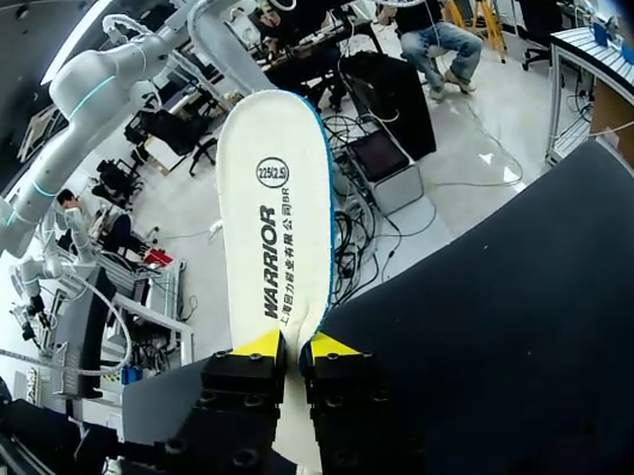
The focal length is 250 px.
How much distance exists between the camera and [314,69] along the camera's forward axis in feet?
4.52

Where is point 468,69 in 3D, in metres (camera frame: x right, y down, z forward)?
(1.098, -1.170, 1.243)

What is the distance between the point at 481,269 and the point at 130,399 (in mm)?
724

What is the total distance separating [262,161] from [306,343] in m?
0.08

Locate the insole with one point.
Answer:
(276, 198)

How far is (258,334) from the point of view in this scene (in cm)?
11.6

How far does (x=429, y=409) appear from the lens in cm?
19.7

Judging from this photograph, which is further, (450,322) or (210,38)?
(210,38)

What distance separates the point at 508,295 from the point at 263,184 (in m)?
0.28

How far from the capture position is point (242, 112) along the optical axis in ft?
0.34

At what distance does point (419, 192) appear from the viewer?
108.2 centimetres

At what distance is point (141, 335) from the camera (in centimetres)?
144.2

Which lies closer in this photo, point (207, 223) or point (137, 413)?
point (137, 413)

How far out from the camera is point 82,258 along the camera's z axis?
1191 millimetres

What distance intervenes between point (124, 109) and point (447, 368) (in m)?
0.62

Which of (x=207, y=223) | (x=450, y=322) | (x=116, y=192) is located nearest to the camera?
(x=450, y=322)

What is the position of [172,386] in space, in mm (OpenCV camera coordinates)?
(-263, 279, 353)

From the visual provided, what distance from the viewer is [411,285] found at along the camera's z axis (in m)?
0.28
